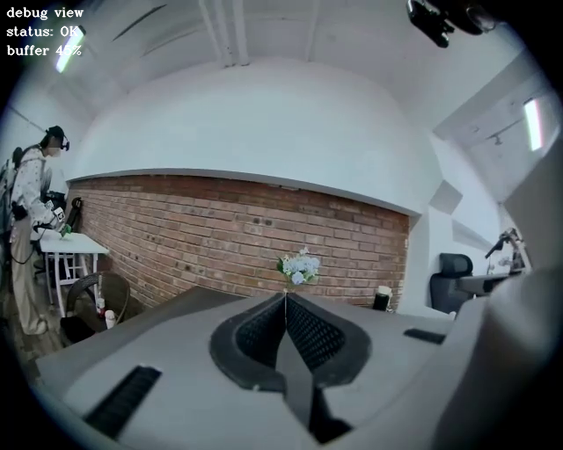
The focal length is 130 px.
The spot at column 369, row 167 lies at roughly 711 millimeters from the camera.
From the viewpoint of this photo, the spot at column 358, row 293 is 739 millimeters away.
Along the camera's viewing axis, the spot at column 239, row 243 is 745 millimeters out.
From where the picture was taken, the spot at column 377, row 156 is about 729 millimeters away.
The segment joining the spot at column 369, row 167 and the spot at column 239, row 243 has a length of 927 millimeters.
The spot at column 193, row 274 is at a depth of 698 millimeters.
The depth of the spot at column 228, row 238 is 745 millimeters.
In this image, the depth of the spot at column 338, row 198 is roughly 819 millimeters.
